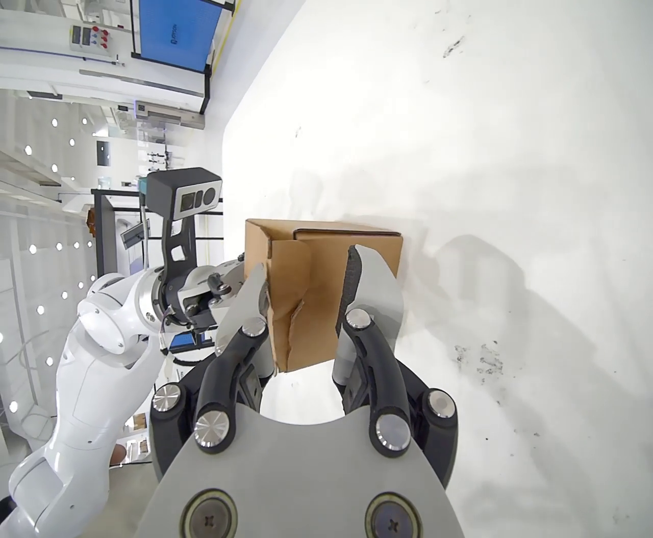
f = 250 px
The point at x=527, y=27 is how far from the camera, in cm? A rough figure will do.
Its depth is about 9 cm.

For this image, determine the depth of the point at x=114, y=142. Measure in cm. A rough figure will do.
The point at x=114, y=142 sits about 368 cm away.

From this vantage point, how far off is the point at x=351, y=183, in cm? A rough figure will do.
Looks like 20 cm.

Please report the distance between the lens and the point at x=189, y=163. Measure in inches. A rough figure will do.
Depth: 148 in.

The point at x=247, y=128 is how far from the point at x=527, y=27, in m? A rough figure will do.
Around 0.41 m.

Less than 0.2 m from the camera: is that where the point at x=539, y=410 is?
yes

